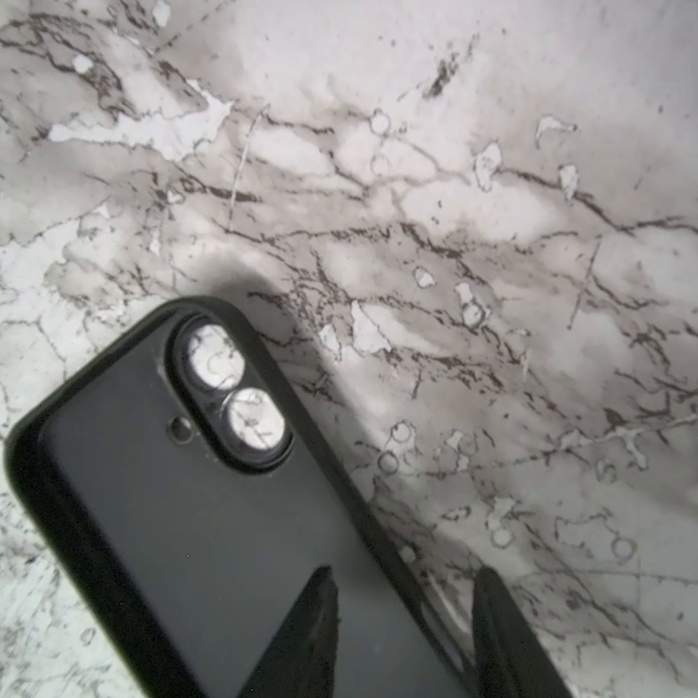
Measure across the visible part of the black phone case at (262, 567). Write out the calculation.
Real size ≈ 7.6 cm
Opposite edges: (123, 657), (364, 502)
Size in pixels = sqrt((364 - 123)^2 + (657 - 502)^2) = 287 px
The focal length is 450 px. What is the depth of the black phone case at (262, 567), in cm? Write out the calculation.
Depth = focal length * real size / size in pixels = 450 * 7.6 / 287 = 11.9 cm
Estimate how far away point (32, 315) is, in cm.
11.9
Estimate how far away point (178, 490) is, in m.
0.12
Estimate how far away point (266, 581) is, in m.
0.12
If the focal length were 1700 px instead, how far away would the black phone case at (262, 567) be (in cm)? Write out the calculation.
Depth = focal length * real size / size in pixels = 1700 * 7.6 / 287 = 45.0 cm
